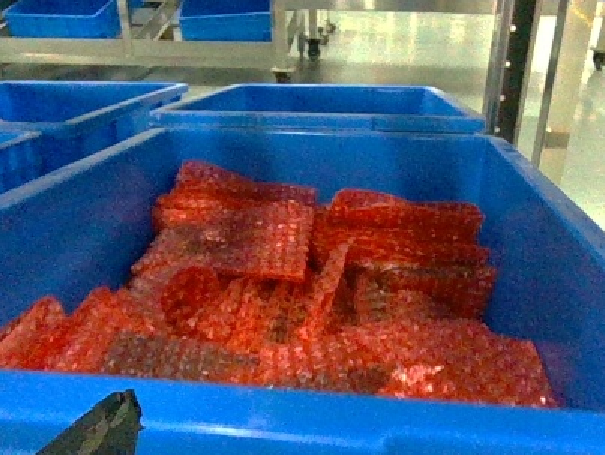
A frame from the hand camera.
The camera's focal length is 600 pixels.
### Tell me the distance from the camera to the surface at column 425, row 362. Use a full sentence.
Relative to the camera, the surface at column 425, row 362 sits at a depth of 0.305 metres.

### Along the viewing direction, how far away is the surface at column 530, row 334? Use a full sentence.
In this image, the depth of the surface at column 530, row 334 is roughly 0.381 metres.

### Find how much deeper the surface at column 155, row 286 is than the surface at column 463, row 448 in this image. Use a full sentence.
Relative to the surface at column 463, row 448, the surface at column 155, row 286 is further back by 0.267 metres.

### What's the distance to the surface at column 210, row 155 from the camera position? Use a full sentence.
The surface at column 210, row 155 lies at roughly 0.636 metres from the camera.

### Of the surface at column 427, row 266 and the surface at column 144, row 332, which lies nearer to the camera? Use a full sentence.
From the camera's viewpoint, the closer of the surface at column 427, row 266 and the surface at column 144, row 332 is the surface at column 144, row 332.

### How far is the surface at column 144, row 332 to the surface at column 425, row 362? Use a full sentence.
A string stretched from the surface at column 144, row 332 to the surface at column 425, row 362 would measure 0.160 metres.

